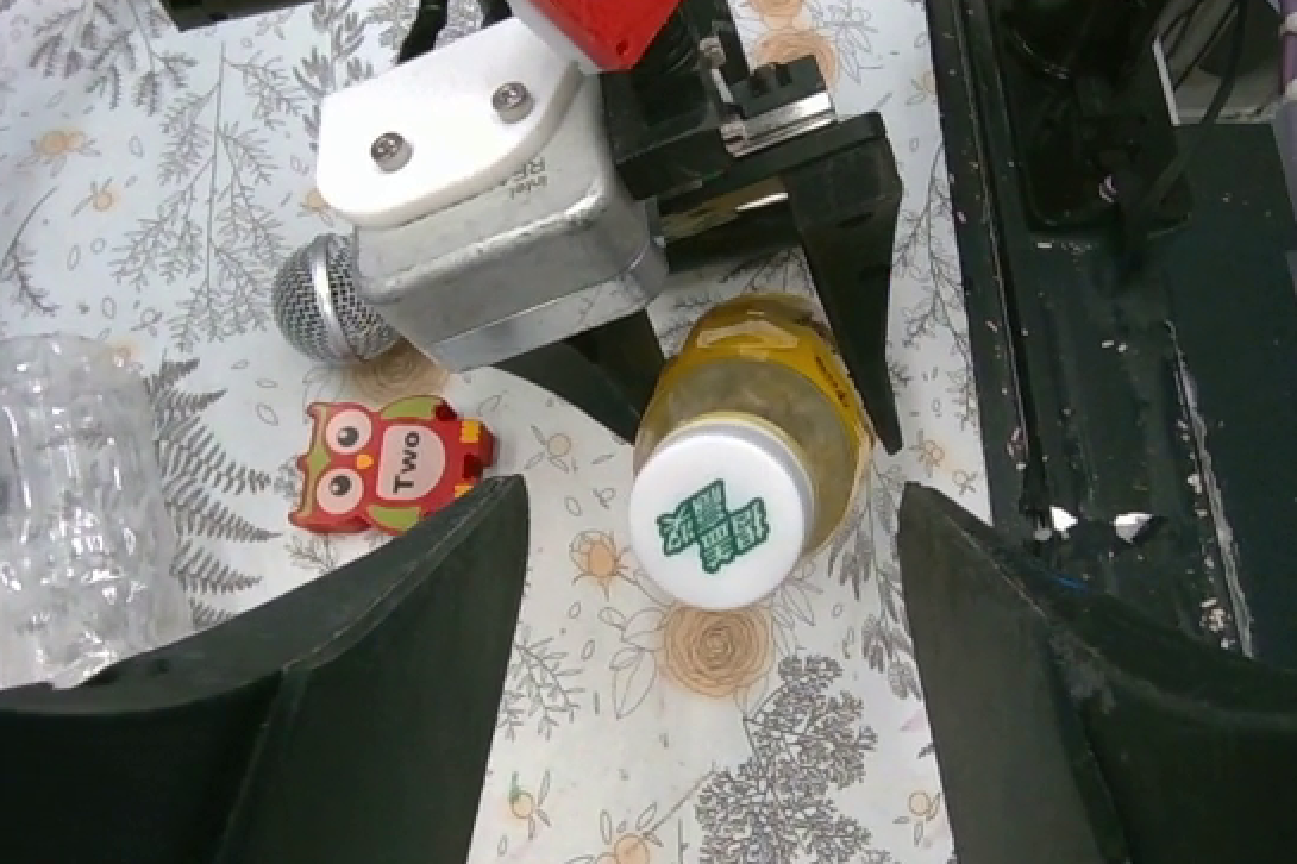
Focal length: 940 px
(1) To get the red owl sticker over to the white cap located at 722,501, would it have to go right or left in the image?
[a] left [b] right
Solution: b
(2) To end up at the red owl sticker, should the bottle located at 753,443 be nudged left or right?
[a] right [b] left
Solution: b
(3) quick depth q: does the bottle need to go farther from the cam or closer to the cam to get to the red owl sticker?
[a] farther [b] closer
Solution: a
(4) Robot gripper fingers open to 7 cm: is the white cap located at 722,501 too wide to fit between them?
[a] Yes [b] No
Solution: b
